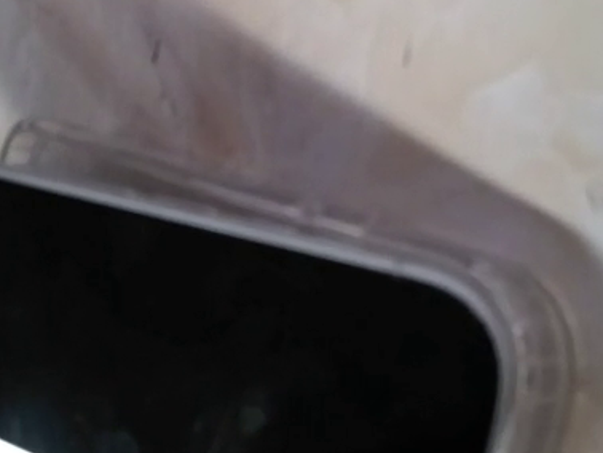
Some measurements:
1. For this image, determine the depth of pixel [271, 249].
10.0 centimetres.
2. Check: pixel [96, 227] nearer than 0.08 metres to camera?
No.
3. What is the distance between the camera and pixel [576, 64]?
9.2 centimetres.
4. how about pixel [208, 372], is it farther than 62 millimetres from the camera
Yes.
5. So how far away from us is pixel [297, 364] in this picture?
9.8 centimetres.
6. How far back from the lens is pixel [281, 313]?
9.9 centimetres.
